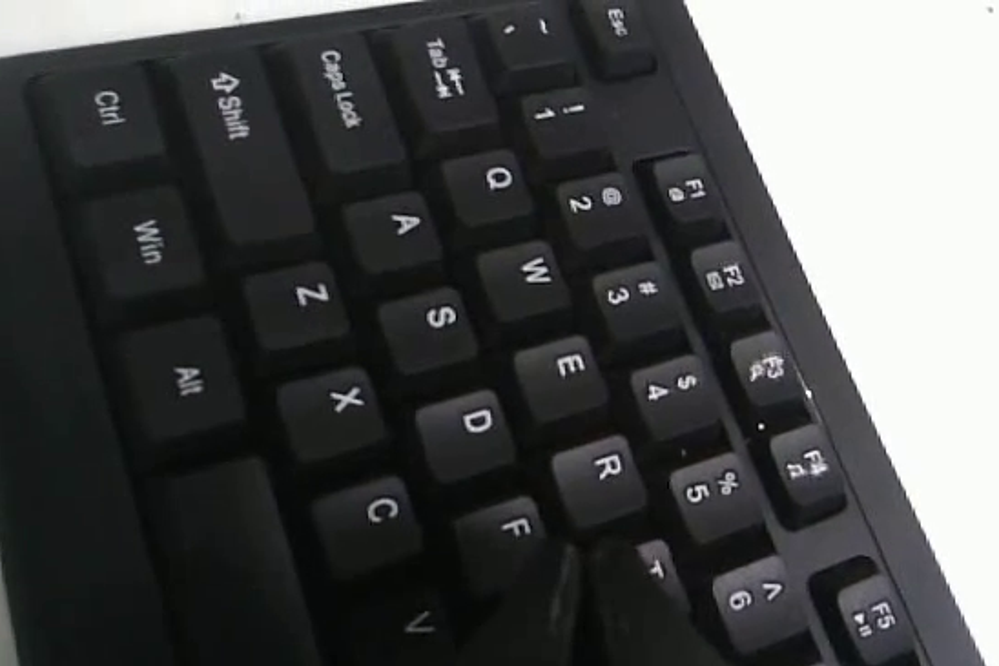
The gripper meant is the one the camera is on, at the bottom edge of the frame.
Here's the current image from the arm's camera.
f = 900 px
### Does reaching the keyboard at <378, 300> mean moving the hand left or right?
left

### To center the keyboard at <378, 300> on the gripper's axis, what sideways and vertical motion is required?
left 1.3 inches, up 1.4 inches

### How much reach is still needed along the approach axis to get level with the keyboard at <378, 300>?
roughly 1.9 inches

